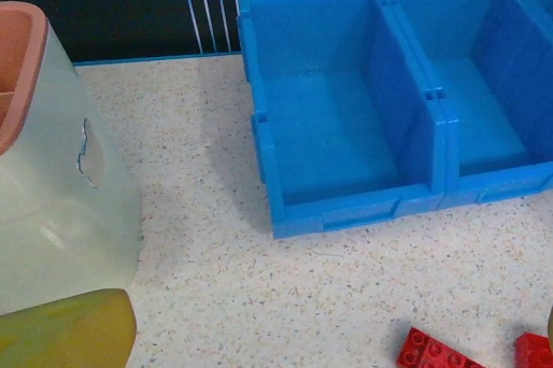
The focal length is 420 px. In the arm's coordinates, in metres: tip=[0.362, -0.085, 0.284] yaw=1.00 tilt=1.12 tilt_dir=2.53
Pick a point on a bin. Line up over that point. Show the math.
Bin: at (344, 209)
Spot straight below the gripper: below the picture
Offset right in the picture ~ 0.021 m
Offset up in the picture ~ 0.152 m
Picture right, in the arm's axes = (cos(yaw), sin(yaw)) = (cos(1.00), sin(1.00)) = (0.540, 0.841)
Picture up, in the arm's axes = (-sin(yaw), cos(yaw)) = (-0.841, 0.540)
Move = offset right * picture right + offset up * picture up = 0.021 * (0.540, 0.841) + 0.152 * (-0.841, 0.540) = (-0.116, 0.100) m
Goal = tip + move = (0.362, -0.085) + (-0.116, 0.100) = (0.246, 0.015) m
Distance to move = sqrt((-0.116)**2 + 0.100**2) = 0.153 m
Lined up before the move (within 0.02 m)? 0.153 >= 0.02, so no
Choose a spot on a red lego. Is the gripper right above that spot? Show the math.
Red lego: at (441, 366)
Spot straight below the gripper: below the picture
Offset right in the picture ~ 0.099 m
Offset up in the picture ~ 0.040 m
Picture right, in the arm's axes = (cos(yaw), sin(yaw)) = (cos(1.00), sin(1.00)) = (0.540, 0.841)
Picture up, in the arm's axes = (-sin(yaw), cos(yaw)) = (-0.841, 0.540)
Move = offset right * picture right + offset up * picture up = 0.099 * (0.540, 0.841) + 0.040 * (-0.841, 0.540) = (0.020, 0.105) m
Goal = tip + move = (0.362, -0.085) + (0.020, 0.105) = (0.382, 0.020) m
Distance to move = sqrt(0.020**2 + 0.105**2) = 0.107 m
Lined up (within 0.02 m)? 0.107 >= 0.02, so no
